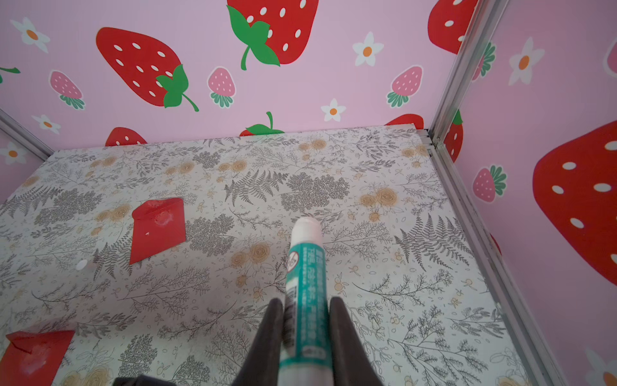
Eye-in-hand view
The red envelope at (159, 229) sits 45 centimetres from the camera.
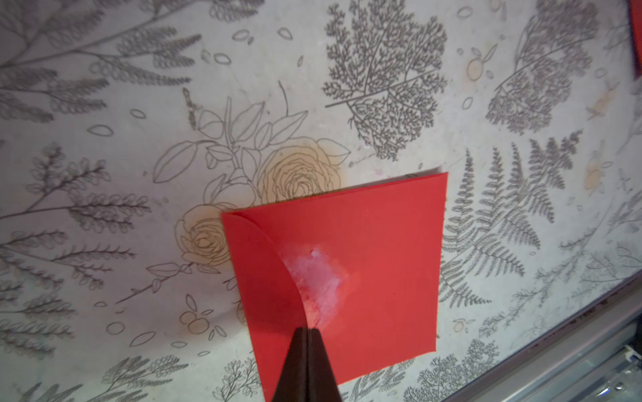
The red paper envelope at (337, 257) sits 11 centimetres from the camera.
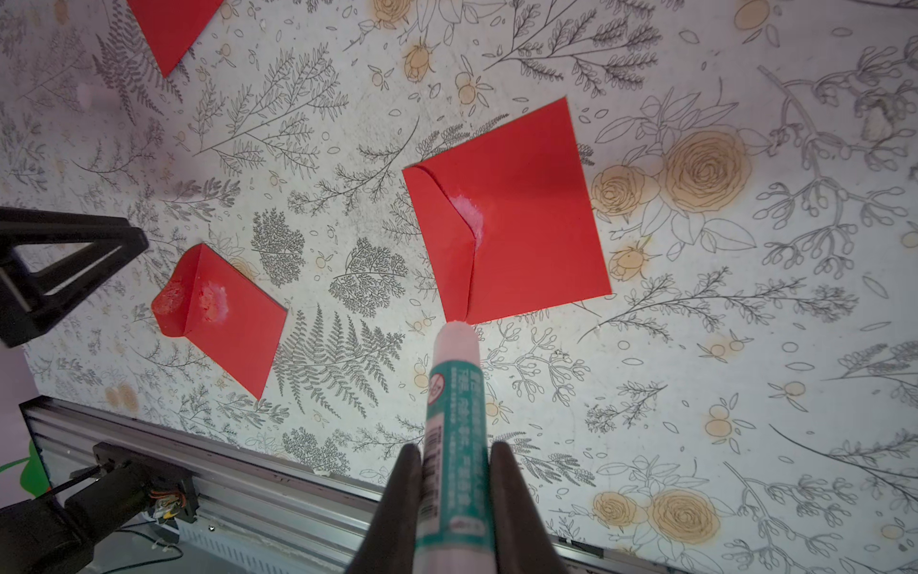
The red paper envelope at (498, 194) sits 19 centimetres from the camera.
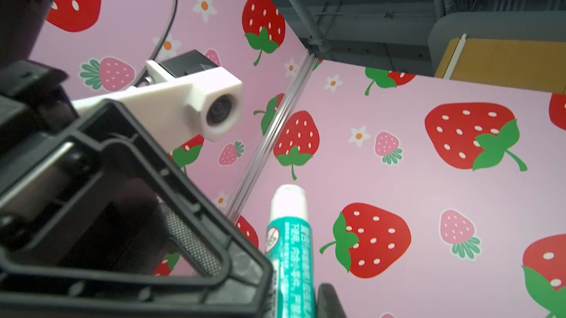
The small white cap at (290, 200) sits 12 centimetres from the camera.
